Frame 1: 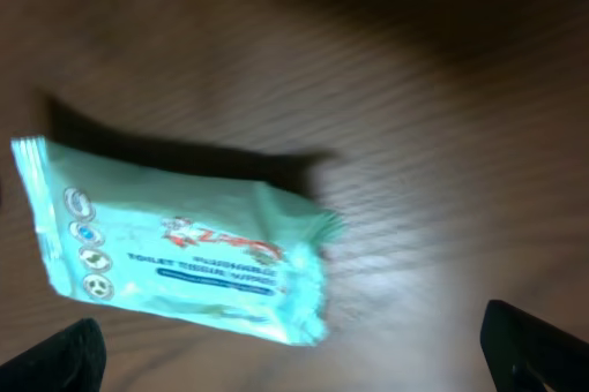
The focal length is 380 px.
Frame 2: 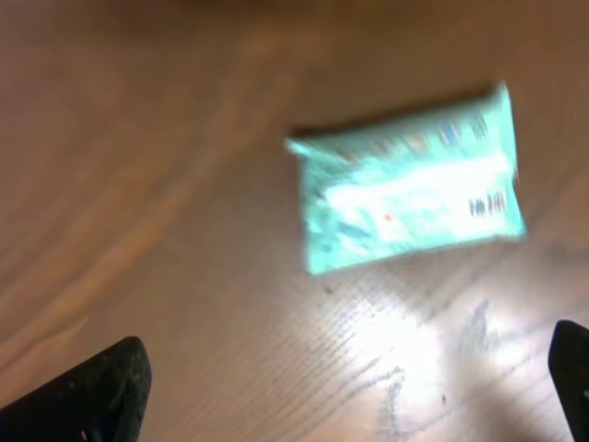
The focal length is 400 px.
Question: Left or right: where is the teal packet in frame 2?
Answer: right

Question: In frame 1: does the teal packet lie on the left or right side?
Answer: left

